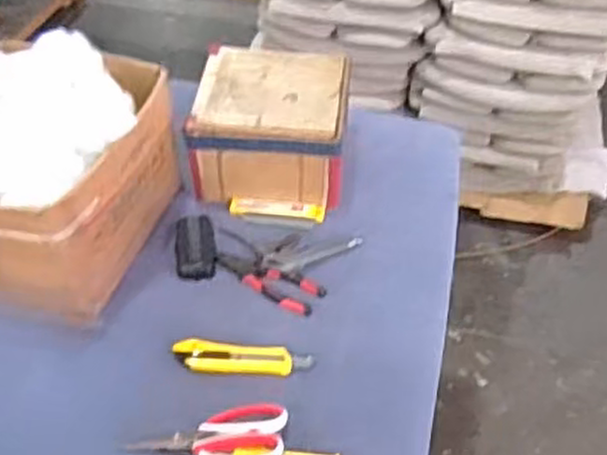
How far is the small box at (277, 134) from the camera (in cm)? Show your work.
Edge pixels: (261, 48), (261, 211)
Real size across the line of sight ~ 24.3 cm
Apparent size = 211 - 48 = 163 px
Focal length ~ 750 px
Distance = focal length * real size / apparent size = 750 * 24.3 / 163 = 111.8 cm
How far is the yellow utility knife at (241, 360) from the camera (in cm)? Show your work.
Edge pixels: (170, 353), (312, 366)
Real size across the line of sight ~ 16.9 cm
Apparent size = sqrt((312 - 170)**2 + (366 - 353)**2) = 143 px
Distance = focal length * real size / apparent size = 750 * 16.9 / 143 = 88.6 cm
